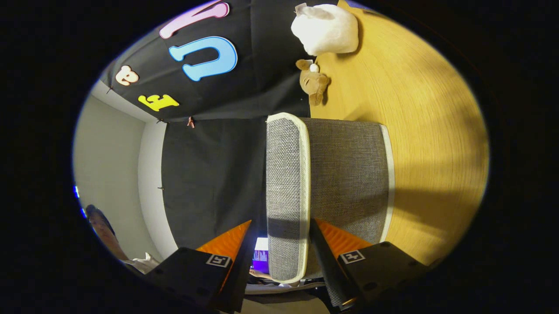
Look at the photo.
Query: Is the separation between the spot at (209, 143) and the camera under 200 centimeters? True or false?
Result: true
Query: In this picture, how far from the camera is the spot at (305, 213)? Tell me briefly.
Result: Approximately 12.0 centimeters.
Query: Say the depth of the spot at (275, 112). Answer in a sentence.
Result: The depth is 100.0 centimeters.
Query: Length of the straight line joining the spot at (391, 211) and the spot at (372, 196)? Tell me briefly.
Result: Around 4.8 centimeters.
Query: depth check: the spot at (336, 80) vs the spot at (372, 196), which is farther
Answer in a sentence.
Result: The farther one is the spot at (336, 80).
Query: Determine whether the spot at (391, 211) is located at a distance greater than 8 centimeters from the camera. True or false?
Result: true
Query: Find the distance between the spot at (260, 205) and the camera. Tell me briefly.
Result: Depth: 102.3 centimeters.
